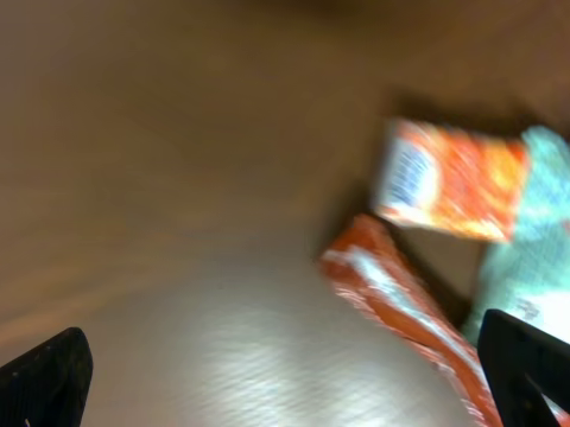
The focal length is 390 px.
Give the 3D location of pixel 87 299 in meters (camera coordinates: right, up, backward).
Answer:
(-0.144, -0.063, -0.275)

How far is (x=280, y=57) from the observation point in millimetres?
250

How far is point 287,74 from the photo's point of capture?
251 millimetres

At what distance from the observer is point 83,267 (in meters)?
0.273

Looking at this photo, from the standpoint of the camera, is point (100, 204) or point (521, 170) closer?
point (521, 170)

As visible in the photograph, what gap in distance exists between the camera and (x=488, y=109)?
0.803ft

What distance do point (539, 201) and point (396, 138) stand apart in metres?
0.099

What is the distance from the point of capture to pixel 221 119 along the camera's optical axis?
25.6 cm

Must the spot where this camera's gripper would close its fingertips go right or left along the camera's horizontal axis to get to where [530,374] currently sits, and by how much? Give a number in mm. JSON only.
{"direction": "right", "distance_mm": 52}

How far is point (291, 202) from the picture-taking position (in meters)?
0.259

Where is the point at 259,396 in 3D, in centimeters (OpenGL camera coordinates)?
(-1.8, -13.1, -27.5)

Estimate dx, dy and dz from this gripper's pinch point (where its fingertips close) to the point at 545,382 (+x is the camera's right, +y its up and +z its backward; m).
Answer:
(0.052, 0.003, 0.022)

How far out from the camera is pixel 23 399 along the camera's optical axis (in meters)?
0.070

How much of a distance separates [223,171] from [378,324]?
0.484 feet

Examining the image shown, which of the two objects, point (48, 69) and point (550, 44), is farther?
point (48, 69)

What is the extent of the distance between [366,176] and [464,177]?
59 millimetres

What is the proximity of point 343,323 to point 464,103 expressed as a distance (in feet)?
0.537

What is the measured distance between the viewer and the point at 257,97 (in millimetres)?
254

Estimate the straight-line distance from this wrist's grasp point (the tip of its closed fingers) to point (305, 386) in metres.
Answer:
0.198

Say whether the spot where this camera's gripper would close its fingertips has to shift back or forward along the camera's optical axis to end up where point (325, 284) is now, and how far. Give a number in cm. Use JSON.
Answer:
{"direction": "forward", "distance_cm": 16.8}

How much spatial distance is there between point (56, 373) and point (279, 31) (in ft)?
0.759

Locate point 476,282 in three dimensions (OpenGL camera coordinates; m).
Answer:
(0.126, -0.046, -0.256)

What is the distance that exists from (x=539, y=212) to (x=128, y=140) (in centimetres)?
27.0

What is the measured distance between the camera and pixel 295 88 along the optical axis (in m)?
0.252
